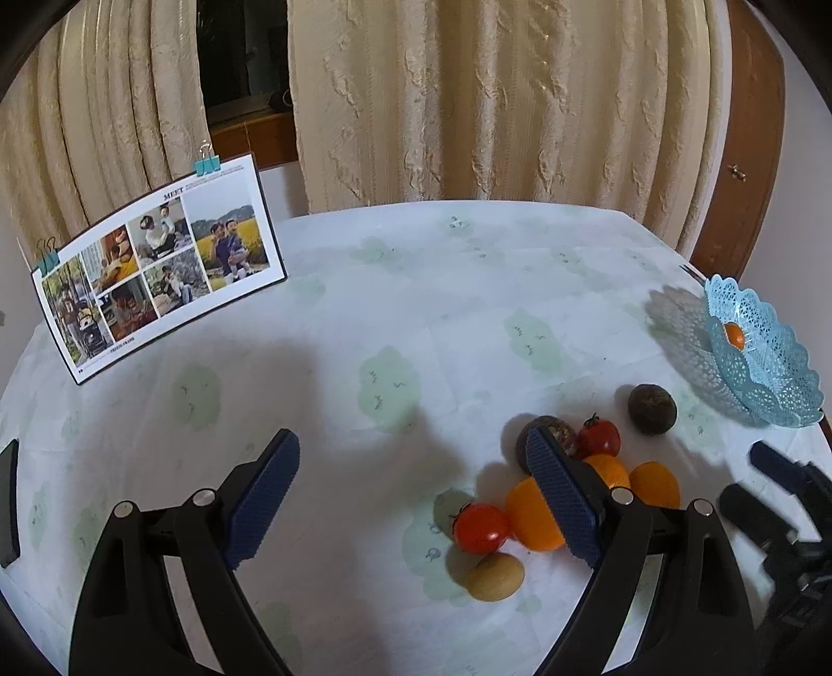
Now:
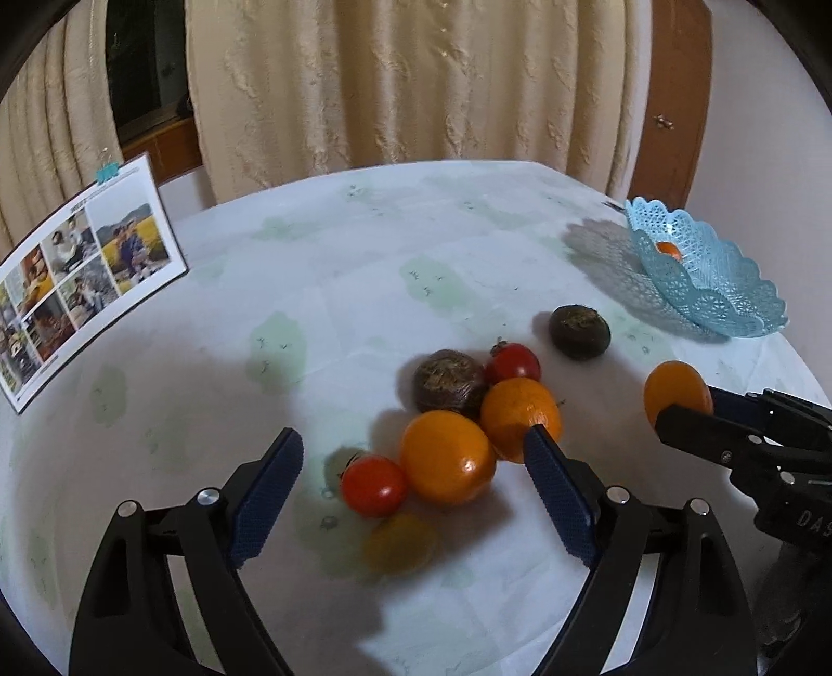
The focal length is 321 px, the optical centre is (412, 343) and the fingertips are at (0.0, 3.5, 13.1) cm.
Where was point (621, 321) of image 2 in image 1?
[685, 400]
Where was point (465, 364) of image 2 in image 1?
[565, 433]
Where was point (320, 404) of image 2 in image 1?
[433, 449]
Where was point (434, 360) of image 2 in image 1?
[541, 427]
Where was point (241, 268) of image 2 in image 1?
[345, 290]
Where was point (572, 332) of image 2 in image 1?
[648, 411]
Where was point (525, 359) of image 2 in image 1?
[611, 435]
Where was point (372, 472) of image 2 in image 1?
[483, 518]
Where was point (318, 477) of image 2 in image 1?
[427, 514]
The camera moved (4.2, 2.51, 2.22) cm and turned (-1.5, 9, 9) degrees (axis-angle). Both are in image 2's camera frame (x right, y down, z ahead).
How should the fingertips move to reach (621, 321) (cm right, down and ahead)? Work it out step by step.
In image 1: (685, 400)
Lens distortion: too large to triangulate
Depth by eye ≈ 20.9 cm
Right of the camera ≈ 16.2 cm
Down from the camera ≈ -1.7 cm
Offset = (right, down, depth) - fingertips = (16.2, -1.7, 20.9) - (0.0, 3.5, 13.1) = (16.2, -5.2, 7.8) cm
Is that point where the fingertips would close? no
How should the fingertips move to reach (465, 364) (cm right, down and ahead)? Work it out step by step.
In image 1: (565, 433)
Lens distortion: too large to triangulate
Depth by eye ≈ 15.7 cm
Right of the camera = (x - centre x) × depth / focal length = (465 - 412) × 15.7 / 321 = 2.6 cm
Down from the camera = (y - centre y) × depth / focal length = (364 - 343) × 15.7 / 321 = 1.0 cm
Offset = (right, down, depth) - fingertips = (2.6, 1.0, 15.7) - (0.0, 3.5, 13.1) = (2.6, -2.5, 2.6) cm
Is that point where the fingertips would close? no
